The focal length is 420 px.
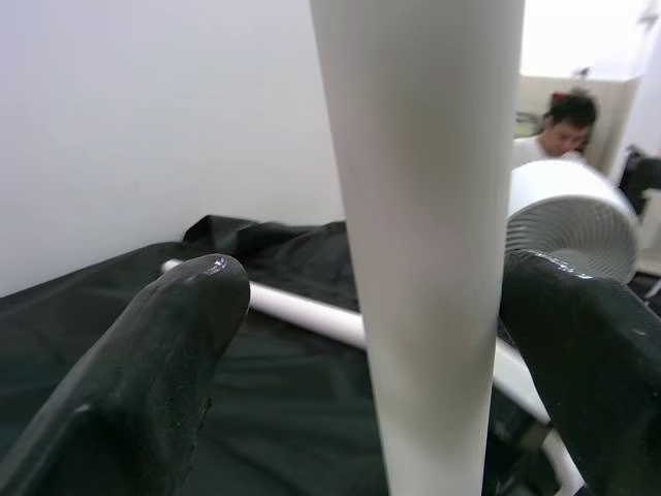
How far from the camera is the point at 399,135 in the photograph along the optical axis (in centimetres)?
6.2

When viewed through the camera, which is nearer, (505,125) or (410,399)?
(505,125)

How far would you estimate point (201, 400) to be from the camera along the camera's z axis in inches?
2.84

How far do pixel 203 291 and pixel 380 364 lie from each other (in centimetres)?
4.1

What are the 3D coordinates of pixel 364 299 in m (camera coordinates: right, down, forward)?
(0.006, 0.010, 0.088)

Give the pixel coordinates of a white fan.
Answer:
(573,217)

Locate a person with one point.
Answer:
(553, 129)

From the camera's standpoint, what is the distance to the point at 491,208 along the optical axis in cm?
7.3

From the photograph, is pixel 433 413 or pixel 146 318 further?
pixel 433 413

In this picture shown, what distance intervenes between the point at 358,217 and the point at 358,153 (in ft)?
0.041

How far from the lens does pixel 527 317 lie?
82 mm

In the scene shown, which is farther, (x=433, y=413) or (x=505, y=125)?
(x=433, y=413)

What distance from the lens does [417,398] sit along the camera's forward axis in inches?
3.59

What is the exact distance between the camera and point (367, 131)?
6.3cm

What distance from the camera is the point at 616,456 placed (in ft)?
0.199

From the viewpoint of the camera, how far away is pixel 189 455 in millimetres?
69

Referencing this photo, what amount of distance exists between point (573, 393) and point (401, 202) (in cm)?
4.3

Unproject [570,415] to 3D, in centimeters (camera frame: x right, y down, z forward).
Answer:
(4.0, 2.8, 7.0)
